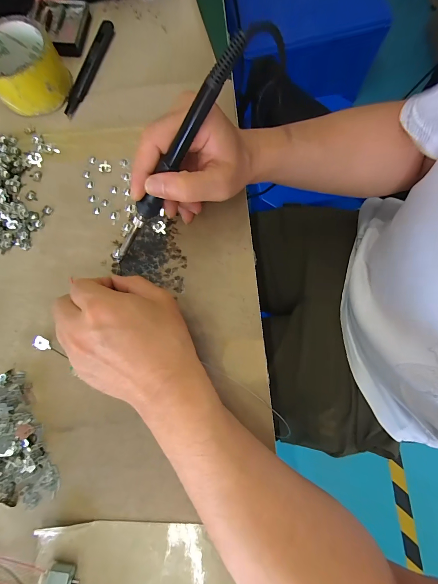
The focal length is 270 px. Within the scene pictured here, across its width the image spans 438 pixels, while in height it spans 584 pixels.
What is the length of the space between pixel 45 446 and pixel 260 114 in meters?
0.726

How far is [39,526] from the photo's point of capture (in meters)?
0.229

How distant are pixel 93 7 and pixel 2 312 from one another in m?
0.414

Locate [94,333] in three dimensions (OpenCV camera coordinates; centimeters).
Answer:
(-8.8, 3.0, 18.7)

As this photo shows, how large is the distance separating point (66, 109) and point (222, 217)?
0.236 metres

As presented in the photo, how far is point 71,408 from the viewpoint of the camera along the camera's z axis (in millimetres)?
259

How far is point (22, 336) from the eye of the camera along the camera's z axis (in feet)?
0.886

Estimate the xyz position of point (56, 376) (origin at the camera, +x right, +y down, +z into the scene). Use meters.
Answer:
(-0.162, 0.085, 0.264)

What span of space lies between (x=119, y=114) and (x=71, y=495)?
409 millimetres

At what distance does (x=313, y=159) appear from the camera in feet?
0.956

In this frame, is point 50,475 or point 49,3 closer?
point 50,475

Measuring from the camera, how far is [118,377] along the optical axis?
0.649ft

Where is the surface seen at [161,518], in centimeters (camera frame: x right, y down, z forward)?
(-5.3, 20.4, 23.8)

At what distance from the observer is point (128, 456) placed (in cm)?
25.0

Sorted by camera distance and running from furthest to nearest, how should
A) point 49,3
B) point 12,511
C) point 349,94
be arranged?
point 349,94
point 49,3
point 12,511

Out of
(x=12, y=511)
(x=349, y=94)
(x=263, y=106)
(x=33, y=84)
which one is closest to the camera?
(x=12, y=511)

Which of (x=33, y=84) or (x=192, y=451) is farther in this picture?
(x=33, y=84)

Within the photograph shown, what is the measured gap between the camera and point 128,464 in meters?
0.248

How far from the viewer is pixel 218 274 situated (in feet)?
0.940

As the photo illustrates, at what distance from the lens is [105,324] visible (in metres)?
0.186

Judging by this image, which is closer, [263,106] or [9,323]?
[9,323]

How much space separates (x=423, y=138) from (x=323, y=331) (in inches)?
10.55

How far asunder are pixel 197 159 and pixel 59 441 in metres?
0.291
